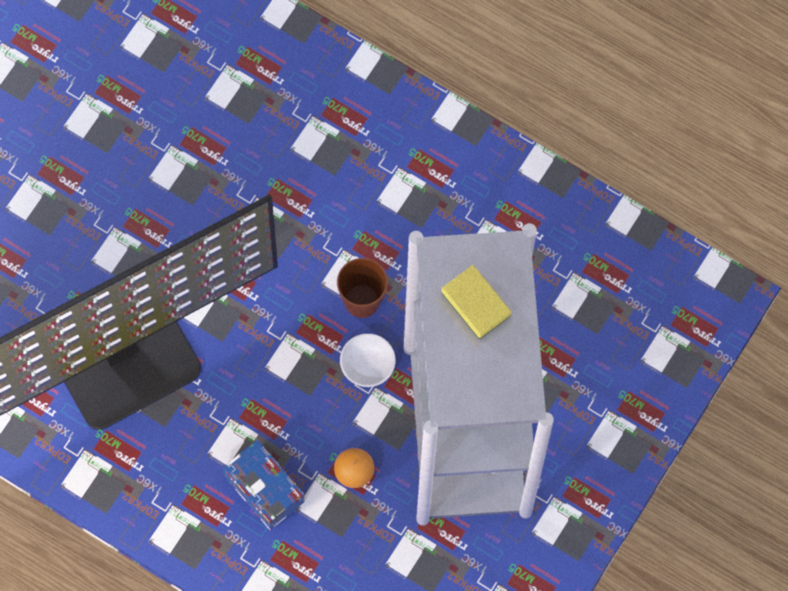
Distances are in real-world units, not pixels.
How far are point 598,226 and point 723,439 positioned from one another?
941mm

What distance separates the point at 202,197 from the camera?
5514 millimetres

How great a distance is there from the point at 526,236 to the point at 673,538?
154.5cm

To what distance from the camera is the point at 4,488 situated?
20.517ft

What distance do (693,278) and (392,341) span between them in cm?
53.8

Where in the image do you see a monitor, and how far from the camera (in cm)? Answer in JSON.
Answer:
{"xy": [136, 323], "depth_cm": 523.5}

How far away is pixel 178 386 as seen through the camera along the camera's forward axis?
5.40 metres

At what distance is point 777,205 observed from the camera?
21.142 ft

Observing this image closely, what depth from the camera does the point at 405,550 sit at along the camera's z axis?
5.33 metres

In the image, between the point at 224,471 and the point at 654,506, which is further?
the point at 654,506

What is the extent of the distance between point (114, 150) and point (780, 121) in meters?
1.61

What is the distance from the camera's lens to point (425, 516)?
5288 mm

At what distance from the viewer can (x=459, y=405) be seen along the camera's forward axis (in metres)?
4.77

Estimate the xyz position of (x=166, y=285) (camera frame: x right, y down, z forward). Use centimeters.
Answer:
(-37.1, -1.7, 513.5)

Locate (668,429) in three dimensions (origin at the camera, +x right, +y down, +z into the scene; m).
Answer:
(0.471, 0.229, 5.401)

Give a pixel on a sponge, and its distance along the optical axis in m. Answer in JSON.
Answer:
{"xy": [476, 302], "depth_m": 4.789}

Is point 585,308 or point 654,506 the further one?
point 654,506

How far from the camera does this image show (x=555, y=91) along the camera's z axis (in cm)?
651.2

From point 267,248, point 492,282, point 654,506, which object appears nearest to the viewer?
point 492,282
